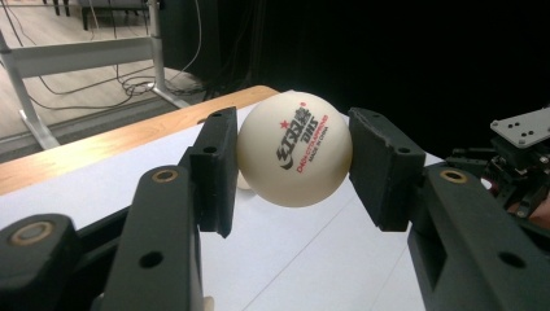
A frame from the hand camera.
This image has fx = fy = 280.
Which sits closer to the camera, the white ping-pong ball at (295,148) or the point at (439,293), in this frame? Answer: the point at (439,293)
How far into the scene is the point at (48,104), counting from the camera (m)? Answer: 1.781 m
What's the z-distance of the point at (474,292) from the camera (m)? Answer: 0.053 m
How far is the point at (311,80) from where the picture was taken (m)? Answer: 1.572 m
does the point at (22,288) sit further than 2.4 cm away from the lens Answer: yes
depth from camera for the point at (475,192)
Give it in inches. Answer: 2.8 in
